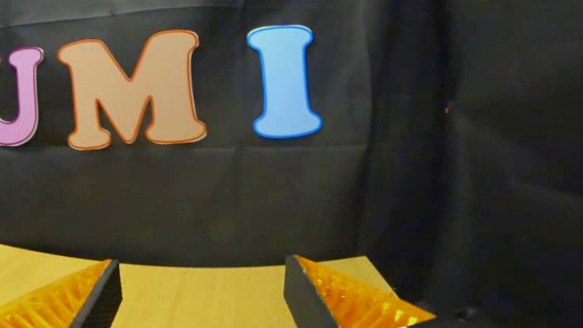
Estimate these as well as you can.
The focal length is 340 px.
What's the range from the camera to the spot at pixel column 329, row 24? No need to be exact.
Estimated at 77 cm.
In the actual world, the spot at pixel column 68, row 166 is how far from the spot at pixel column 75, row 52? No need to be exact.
The distance is about 35 cm.
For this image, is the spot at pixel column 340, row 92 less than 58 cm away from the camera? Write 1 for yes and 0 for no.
0
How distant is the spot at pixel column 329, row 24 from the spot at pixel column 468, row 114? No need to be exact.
Roughly 44 cm.
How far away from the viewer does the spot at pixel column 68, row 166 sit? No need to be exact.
Depth: 73 cm.
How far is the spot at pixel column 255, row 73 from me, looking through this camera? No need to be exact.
Looks like 77 cm.
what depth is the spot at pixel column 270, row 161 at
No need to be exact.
80 cm, roughly.
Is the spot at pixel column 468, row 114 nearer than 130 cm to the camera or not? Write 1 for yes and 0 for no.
1
